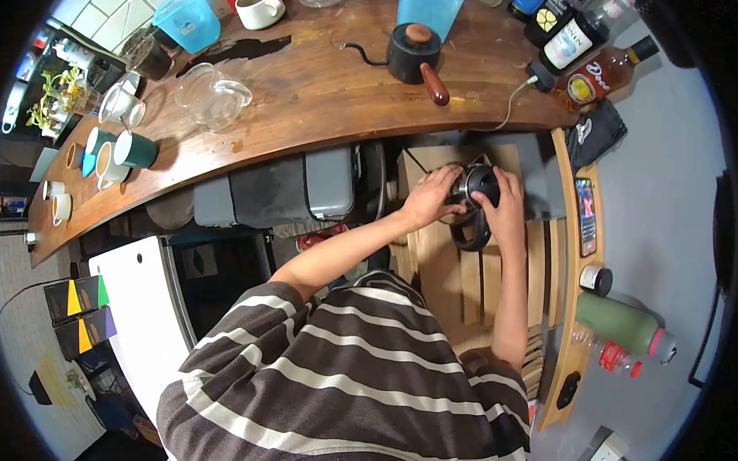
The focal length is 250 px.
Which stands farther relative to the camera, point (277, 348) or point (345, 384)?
point (277, 348)

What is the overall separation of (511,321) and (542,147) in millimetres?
511

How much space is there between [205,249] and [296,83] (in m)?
1.041

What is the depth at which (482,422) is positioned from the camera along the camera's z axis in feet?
0.612

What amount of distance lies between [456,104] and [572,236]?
353 mm

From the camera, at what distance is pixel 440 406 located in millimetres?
203

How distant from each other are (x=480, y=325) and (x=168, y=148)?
955 millimetres

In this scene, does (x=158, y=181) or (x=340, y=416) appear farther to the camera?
(x=158, y=181)

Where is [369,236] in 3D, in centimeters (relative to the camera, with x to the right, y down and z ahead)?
(0.0, 1.1, 40.5)

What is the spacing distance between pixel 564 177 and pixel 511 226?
0.190 m

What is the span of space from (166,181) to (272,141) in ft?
0.771

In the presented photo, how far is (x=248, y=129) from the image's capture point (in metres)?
0.336

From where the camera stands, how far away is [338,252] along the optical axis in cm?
38.7

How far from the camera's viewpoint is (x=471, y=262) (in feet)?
2.168

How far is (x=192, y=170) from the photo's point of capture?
1.108 ft

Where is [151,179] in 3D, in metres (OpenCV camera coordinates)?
(-0.431, -0.104, 0.334)

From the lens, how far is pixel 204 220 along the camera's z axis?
621mm

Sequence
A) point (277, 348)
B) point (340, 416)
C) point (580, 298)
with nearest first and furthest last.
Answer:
point (340, 416), point (277, 348), point (580, 298)

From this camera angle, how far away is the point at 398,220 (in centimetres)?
43.3

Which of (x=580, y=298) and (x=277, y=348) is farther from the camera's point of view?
(x=580, y=298)

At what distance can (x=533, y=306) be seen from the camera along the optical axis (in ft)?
1.818

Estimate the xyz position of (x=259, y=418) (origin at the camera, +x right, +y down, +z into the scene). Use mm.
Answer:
(-89, 155, 142)

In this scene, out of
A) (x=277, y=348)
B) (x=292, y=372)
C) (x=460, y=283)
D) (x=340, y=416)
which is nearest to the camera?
(x=340, y=416)
